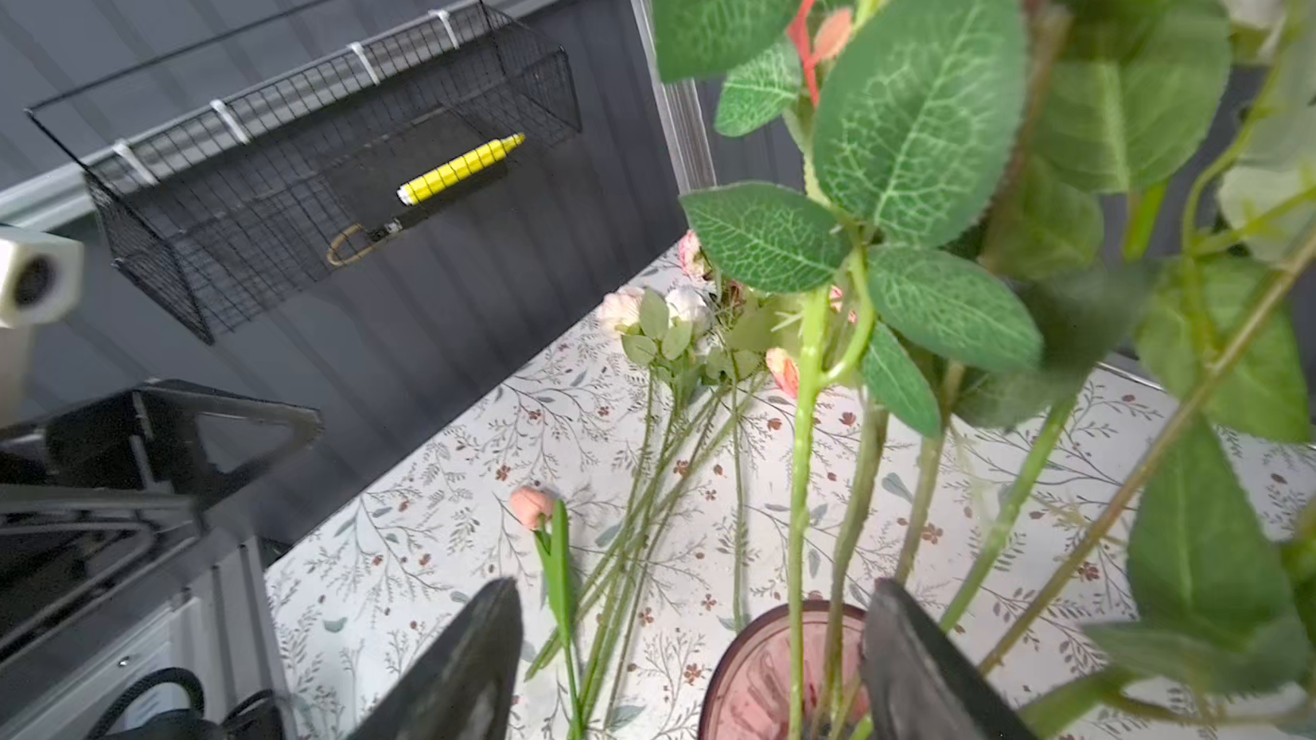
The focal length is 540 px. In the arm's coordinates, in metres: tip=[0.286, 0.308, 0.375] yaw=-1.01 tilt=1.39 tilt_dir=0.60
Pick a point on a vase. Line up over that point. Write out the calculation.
Vase: at (745, 715)
Spot straight below the gripper: below the image
Error right in the image: about -0.013 m
Error up in the image: about 0.034 m
Image right, in the arm's axes = (cos(yaw), sin(yaw)) = (cos(-1.01), sin(-1.01)) = (0.532, -0.847)
Image up, in the arm's axes = (-sin(yaw), cos(yaw)) = (0.847, 0.532)
Move = error right * image right + error up * image up = -0.013 * (0.532, -0.847) + 0.034 * (0.847, 0.532) = (0.022, 0.029) m
Goal = tip + move = (0.286, 0.308) + (0.022, 0.029) = (0.308, 0.337) m
Distance to move = sqrt(0.022^2 + 0.029^2) = 0.036 m
Lined up before moving (within 0.02 m)? 0.036 >= 0.02, so no
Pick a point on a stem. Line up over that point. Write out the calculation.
Stem: at (1306, 258)
Spot straight below the gripper: below the image
Error right in the image: about 0.135 m
Error up in the image: about 0.048 m
Image right, in the arm's axes = (cos(yaw), sin(yaw)) = (cos(-1.01), sin(-1.01)) = (0.532, -0.847)
Image up, in the arm's axes = (-sin(yaw), cos(yaw)) = (0.847, 0.532)
Move = error right * image right + error up * image up = 0.135 * (0.532, -0.847) + 0.048 * (0.847, 0.532) = (0.112, -0.089) m
Goal = tip + move = (0.286, 0.308) + (0.112, -0.089) = (0.398, 0.219) m
Distance to move = sqrt(0.112^2 + (-0.089)^2) = 0.143 m
Lined up before moving (within 0.02 m)? 0.143 >= 0.02, so no
